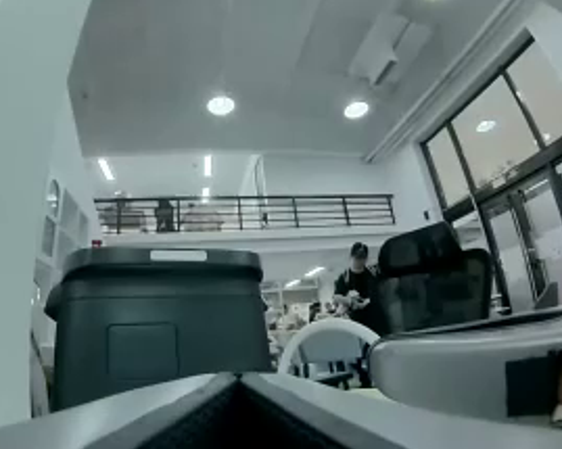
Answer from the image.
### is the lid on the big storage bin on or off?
the lid is on, so the bin is shut.

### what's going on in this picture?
it's a low view of a high-ceilinged indoor space with a big dark lidded bin, some chairs, a person standing further back and a railed upper level.

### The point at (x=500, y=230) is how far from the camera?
Around 16.8 ft.

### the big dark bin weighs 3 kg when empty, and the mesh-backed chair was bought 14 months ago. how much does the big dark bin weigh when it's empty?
it weighs 3 kg when empty.

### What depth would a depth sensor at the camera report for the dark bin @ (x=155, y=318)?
Around 2.1 ft.

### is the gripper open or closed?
it's hard to tell, since only a dark v-shaped edge shows at the bottom of the view.

